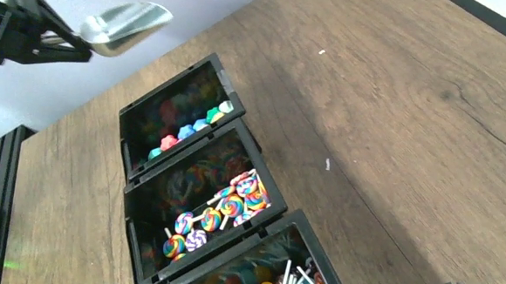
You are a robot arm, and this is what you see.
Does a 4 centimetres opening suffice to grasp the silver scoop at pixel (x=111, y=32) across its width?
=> No.
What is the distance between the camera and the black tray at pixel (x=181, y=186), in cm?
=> 37.0 centimetres.
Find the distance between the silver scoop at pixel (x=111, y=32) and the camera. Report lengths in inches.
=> 16.6 inches.
